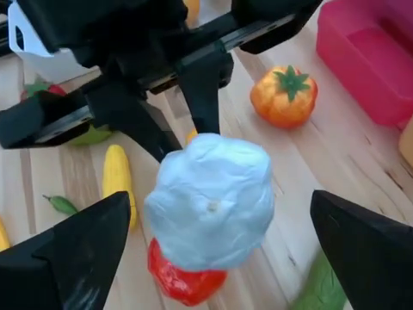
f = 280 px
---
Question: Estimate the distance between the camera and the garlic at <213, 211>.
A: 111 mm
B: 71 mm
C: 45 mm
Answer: A

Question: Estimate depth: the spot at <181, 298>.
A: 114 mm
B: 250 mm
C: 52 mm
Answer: B

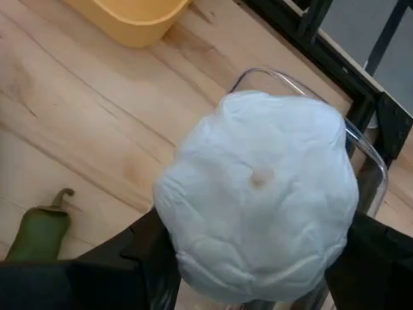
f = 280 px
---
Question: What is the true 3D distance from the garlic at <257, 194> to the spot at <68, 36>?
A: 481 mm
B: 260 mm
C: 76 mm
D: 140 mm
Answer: B

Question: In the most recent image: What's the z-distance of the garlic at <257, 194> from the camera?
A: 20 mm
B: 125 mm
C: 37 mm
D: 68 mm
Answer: D

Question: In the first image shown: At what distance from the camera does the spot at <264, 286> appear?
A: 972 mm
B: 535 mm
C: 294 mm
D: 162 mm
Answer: C

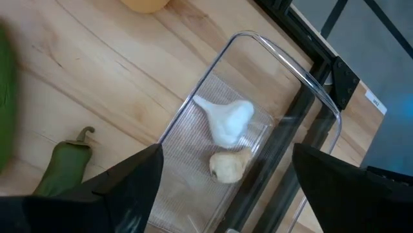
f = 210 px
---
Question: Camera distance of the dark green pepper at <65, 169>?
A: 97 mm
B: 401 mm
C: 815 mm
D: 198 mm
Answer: D

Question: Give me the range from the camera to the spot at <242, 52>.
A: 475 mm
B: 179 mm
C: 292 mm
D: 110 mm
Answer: C

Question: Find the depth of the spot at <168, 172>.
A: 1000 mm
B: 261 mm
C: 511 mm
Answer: B

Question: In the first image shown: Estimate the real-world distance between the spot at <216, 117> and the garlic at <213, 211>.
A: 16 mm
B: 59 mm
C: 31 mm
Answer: B

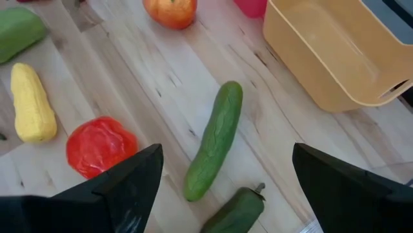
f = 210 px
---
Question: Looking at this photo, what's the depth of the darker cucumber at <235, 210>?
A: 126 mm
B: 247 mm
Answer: B

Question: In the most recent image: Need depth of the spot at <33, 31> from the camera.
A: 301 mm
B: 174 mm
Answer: A

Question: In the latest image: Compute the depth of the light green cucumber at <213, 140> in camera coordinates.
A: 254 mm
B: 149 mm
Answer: A

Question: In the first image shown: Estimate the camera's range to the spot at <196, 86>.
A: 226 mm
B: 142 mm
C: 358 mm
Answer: B

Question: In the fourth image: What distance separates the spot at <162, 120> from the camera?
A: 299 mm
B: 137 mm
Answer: A

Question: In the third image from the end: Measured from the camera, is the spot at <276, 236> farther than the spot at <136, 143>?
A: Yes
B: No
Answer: B

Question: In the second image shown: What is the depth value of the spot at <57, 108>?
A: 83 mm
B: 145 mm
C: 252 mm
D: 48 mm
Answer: C

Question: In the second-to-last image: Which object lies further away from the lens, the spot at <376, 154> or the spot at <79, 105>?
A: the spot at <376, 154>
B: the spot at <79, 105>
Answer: A

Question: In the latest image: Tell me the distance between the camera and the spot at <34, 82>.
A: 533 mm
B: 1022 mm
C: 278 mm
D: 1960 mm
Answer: C

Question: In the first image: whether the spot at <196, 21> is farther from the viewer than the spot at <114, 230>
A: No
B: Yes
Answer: B

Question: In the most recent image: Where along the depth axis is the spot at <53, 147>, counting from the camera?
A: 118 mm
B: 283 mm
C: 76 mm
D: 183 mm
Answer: B

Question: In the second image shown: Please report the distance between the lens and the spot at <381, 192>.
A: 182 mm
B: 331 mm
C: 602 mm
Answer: B

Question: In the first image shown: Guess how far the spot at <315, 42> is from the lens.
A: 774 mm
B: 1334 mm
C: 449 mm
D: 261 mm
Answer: C

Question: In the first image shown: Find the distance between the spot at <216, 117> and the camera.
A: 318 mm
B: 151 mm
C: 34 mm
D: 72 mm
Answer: B

